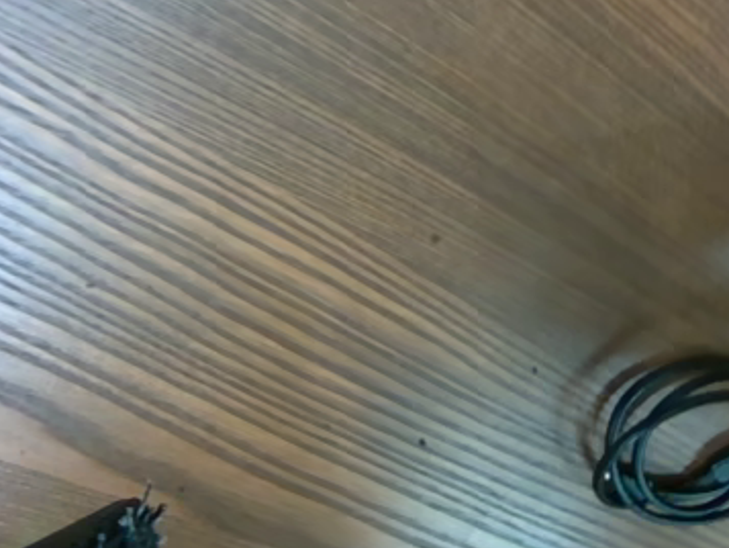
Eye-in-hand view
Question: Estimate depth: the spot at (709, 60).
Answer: Looks like 24.0 cm.

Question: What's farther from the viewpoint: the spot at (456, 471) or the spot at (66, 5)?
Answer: The spot at (456, 471) is farther.

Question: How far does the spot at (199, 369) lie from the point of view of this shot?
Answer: I'd say 27.6 cm.

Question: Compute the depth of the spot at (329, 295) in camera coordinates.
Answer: It's 26.8 cm away.

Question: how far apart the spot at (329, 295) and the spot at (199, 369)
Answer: About 6.0 cm.

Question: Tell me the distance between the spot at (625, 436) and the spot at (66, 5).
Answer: I'd say 27.5 cm.

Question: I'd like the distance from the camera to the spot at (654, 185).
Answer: I'd say 25.7 cm.

